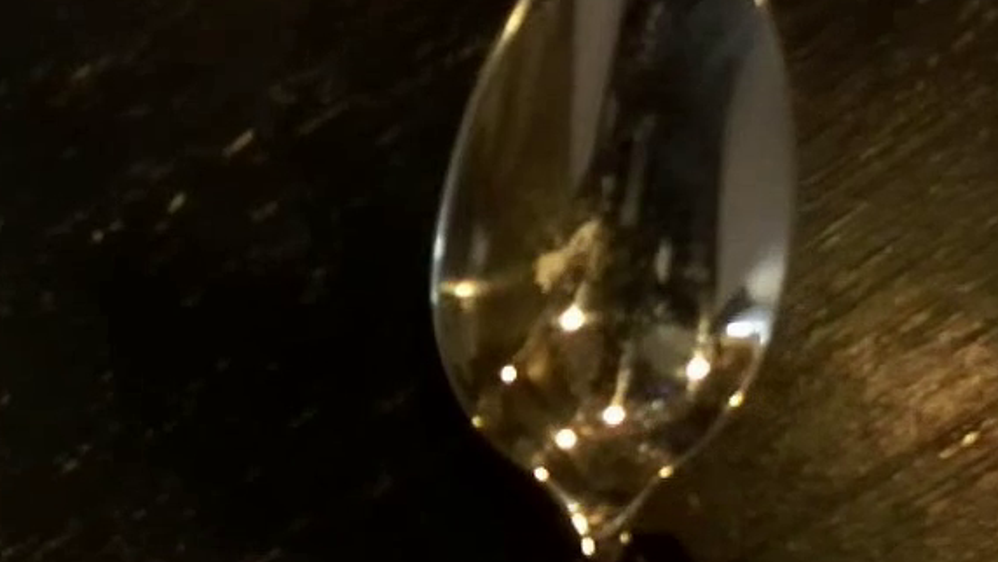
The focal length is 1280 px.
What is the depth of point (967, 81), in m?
0.177
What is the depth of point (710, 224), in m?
0.150
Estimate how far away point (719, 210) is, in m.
0.149
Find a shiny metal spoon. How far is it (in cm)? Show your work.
Location: (616, 194)
Endpoints: (445, 187), (783, 271)
Apparent span = sqrt((783 - 445)^2 + (271 - 187)^2) = 348 px
True span: about 4.2 cm
Distance = focal length * true span / apparent span = 1280 * 4.2 / 348 = 15.4 cm
